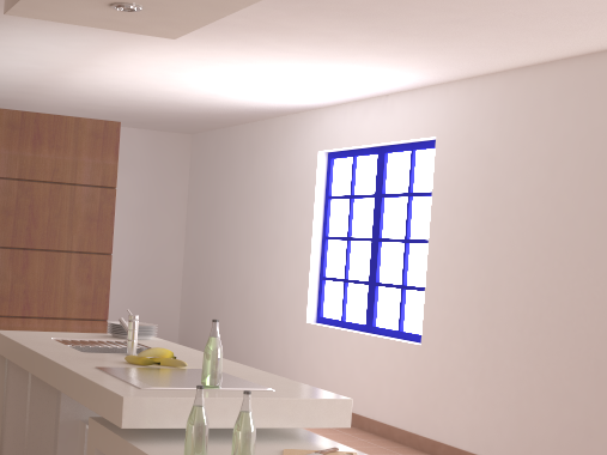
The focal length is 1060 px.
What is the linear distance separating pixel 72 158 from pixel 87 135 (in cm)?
17

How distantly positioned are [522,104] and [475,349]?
154 centimetres

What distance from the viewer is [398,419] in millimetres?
7537

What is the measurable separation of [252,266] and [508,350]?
384cm

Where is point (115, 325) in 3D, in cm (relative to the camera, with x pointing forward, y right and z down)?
(527, -94, 49)

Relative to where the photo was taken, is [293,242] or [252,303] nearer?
[293,242]

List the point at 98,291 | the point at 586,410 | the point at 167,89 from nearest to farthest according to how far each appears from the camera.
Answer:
the point at 586,410
the point at 98,291
the point at 167,89

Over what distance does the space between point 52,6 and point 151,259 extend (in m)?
6.60

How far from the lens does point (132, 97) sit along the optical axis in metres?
8.93

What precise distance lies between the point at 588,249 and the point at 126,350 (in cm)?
267

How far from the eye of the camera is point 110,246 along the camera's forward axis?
6.33 meters

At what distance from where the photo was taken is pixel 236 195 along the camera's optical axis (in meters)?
10.4

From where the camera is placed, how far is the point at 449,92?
7290 millimetres

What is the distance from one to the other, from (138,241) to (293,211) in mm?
2695

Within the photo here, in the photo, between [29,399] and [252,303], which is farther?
[252,303]

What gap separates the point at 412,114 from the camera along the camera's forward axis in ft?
25.2

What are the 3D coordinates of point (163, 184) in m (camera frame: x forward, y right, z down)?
(11.45, -1.52, -0.46)

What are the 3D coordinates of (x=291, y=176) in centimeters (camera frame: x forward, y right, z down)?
(933, -11, -44)

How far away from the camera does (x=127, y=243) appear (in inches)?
443

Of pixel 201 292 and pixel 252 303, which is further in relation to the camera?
pixel 201 292

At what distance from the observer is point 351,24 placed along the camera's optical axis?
18.6 feet

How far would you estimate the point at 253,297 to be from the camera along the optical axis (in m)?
9.87

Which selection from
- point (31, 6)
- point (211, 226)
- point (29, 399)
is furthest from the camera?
point (211, 226)
